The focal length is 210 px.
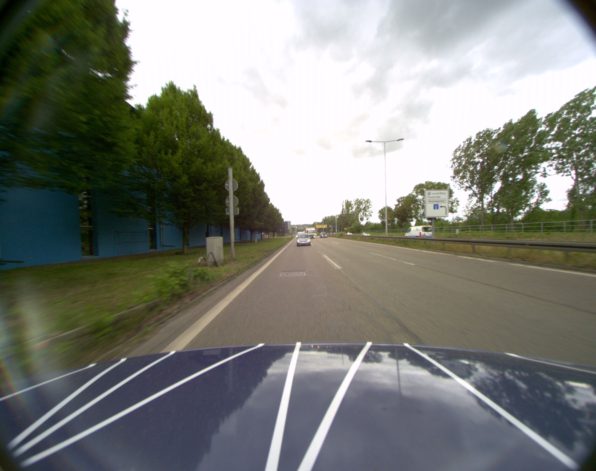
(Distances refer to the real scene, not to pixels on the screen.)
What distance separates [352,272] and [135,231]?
20441 millimetres

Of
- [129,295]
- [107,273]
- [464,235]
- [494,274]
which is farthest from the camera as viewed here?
[464,235]

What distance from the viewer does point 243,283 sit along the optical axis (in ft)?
24.6

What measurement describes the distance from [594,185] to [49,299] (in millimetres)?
43386

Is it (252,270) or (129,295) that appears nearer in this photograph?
(129,295)

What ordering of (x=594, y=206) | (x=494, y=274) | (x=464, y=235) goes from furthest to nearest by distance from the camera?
(x=464, y=235)
(x=594, y=206)
(x=494, y=274)

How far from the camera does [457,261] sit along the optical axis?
1036cm

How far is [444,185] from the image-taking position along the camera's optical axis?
4882 centimetres

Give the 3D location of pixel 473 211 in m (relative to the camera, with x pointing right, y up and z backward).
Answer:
(36.23, 5.38, -43.46)

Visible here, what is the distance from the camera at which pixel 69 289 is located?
22.8 ft

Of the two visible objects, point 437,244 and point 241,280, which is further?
point 437,244

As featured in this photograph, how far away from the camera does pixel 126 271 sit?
1054 cm

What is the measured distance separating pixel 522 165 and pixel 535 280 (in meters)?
33.7

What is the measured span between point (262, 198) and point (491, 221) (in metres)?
38.9

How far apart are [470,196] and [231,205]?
141 feet

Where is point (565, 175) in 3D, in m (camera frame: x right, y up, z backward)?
(31.01, 7.20, -24.34)

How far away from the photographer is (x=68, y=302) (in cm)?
544

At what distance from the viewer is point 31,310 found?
4.95 meters

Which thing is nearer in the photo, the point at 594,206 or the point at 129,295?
the point at 129,295

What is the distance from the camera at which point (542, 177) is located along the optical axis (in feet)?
82.1

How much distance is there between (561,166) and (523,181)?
21.6 ft

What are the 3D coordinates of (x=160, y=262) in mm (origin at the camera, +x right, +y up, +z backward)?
(-8923, -1601, -13479)

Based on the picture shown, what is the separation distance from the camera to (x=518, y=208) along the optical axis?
102ft
